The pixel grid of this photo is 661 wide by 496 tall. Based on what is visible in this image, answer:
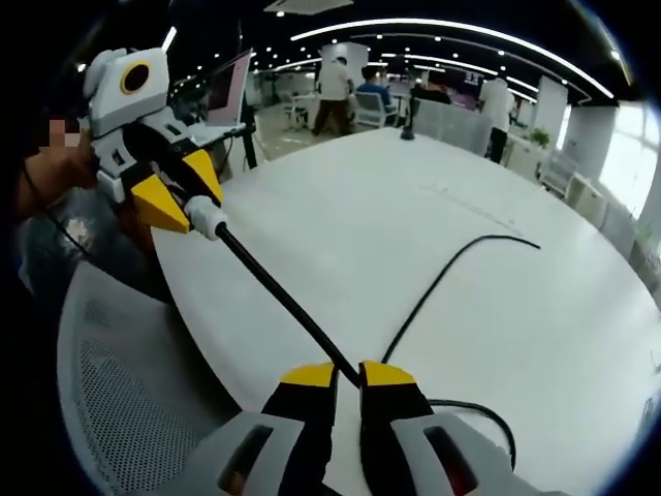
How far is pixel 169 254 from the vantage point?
33.5cm

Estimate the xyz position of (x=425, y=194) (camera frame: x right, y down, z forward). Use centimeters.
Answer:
(20.7, -15.1, 49.0)

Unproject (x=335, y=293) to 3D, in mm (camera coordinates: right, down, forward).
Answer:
(-7, 50, 289)

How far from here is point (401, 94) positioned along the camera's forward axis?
2661 mm

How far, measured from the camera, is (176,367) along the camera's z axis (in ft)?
0.62

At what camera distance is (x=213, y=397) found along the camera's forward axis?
18.6 cm

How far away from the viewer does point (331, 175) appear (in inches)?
21.97

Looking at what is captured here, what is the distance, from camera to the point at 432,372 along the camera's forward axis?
0.684ft

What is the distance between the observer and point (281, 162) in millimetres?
639

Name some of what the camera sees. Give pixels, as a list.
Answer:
- small white cable gland (206, 219)
- black cable (287, 301)

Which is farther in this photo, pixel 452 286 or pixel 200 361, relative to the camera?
pixel 452 286

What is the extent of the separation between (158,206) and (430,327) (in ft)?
0.97

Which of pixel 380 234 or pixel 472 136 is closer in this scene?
pixel 380 234

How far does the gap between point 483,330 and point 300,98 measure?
190.86 inches

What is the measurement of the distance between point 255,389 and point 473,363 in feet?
0.84

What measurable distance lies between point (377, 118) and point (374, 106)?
0.557 ft

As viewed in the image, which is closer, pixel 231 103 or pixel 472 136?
pixel 231 103

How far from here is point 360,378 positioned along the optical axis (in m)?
0.09
